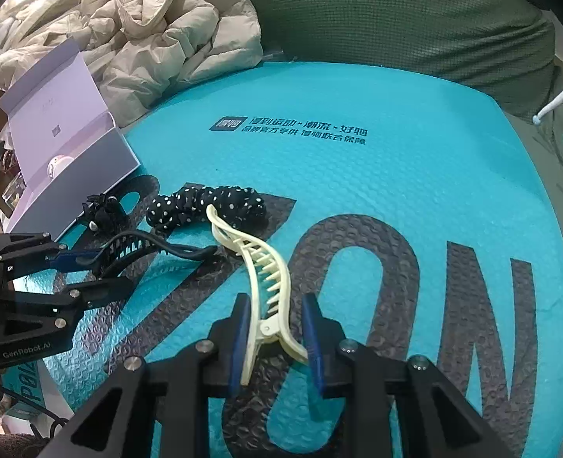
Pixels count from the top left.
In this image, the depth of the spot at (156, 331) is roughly 13 centimetres.
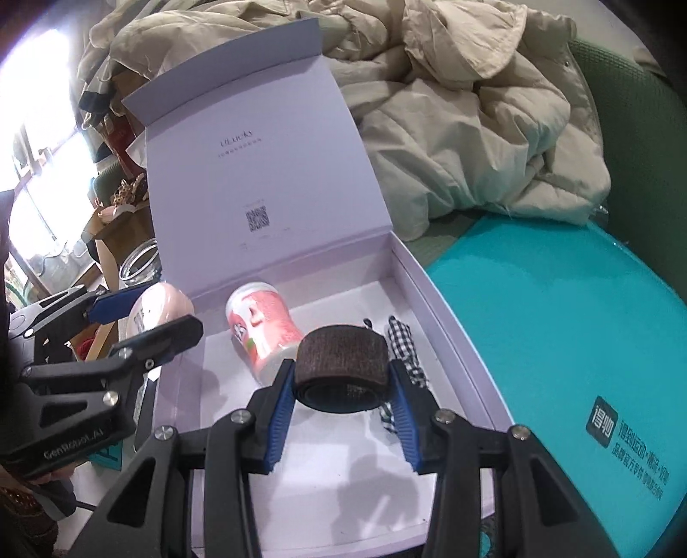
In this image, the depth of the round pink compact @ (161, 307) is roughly 12 centimetres.
